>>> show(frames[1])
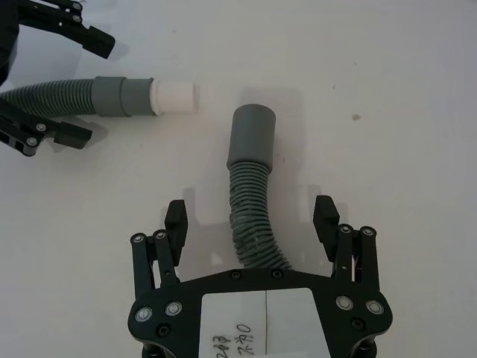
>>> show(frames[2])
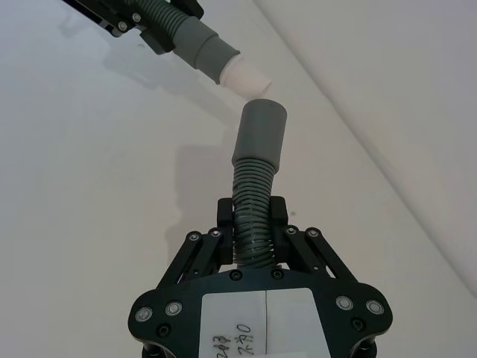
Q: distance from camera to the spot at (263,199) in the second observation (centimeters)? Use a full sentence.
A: The spot at (263,199) in the second observation appears at a camera distance of 16.0 cm.
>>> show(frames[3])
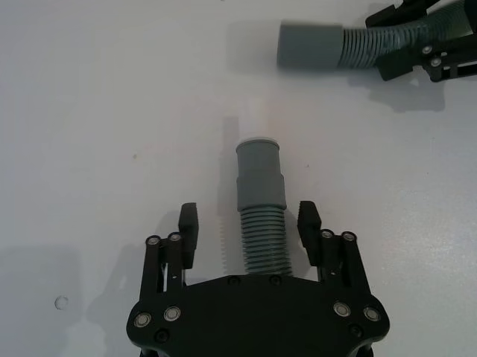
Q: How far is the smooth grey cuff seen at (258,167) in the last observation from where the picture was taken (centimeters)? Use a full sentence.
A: Along the camera's viewing axis, the smooth grey cuff seen at (258,167) in the last observation is 14.9 cm out.
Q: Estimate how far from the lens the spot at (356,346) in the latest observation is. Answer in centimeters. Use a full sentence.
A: The estimated depth of the spot at (356,346) in the latest observation from the camera is 8.7 cm.
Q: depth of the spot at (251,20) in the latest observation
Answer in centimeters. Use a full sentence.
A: The estimated depth of the spot at (251,20) in the latest observation from the camera is 20.6 cm.
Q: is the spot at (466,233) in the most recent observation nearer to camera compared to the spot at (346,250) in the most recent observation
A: No
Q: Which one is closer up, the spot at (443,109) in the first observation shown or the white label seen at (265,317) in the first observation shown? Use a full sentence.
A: In the comparison between the spot at (443,109) in the first observation shown and the white label seen at (265,317) in the first observation shown, the closer to the camera is the white label seen at (265,317) in the first observation shown.
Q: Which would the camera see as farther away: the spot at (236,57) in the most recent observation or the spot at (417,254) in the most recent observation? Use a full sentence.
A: Of the pair the spot at (236,57) in the most recent observation and the spot at (417,254) in the most recent observation, the one farther out is the spot at (236,57) in the most recent observation.
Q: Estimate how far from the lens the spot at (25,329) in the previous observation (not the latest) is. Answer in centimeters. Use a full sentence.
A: The depth of the spot at (25,329) in the previous observation (not the latest) is 18.0 cm.
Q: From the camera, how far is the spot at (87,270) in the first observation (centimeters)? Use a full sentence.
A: The spot at (87,270) in the first observation lies at roughly 16.0 cm from the camera.
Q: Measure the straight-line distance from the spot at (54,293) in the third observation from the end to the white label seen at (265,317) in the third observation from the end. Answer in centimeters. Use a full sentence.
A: The spot at (54,293) in the third observation from the end and the white label seen at (265,317) in the third observation from the end are 12.6 cm apart.
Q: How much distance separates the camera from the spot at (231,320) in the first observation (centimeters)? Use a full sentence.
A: The spot at (231,320) in the first observation sits 9.7 cm from the camera.
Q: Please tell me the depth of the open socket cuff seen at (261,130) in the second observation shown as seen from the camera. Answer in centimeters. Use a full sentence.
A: The range from the camera to the open socket cuff seen at (261,130) in the second observation shown is 16.8 cm.
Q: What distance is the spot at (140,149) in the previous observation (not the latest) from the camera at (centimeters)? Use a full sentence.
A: The spot at (140,149) in the previous observation (not the latest) appears at a camera distance of 24.9 cm.
